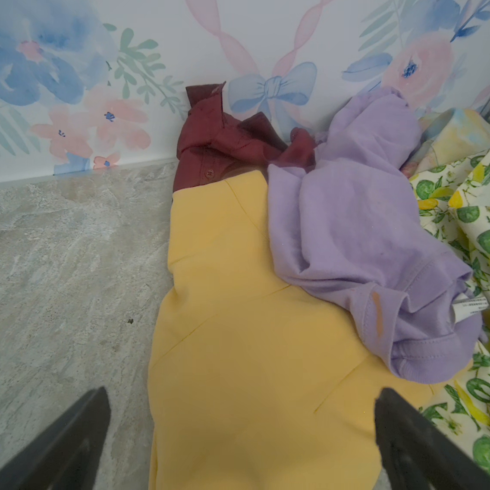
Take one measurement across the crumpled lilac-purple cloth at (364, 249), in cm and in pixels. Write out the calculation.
Physical size ≈ 12.5 cm
Edges: (282, 279), (423, 229)
Apparent size = √((423 − 282)² + (279 − 229)²) = 150 px
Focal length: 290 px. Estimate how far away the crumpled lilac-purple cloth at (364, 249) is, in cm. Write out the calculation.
Depth = focal length × physical size / apparent size = 290 × 12.5 / 150 = 24.2 cm
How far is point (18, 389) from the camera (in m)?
0.245
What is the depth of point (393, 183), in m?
0.292
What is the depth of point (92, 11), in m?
0.316
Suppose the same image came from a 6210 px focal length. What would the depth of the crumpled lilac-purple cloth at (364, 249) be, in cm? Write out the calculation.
Depth = focal length × physical size / apparent size = 6210 × 12.5 / 150 = 517.5 cm
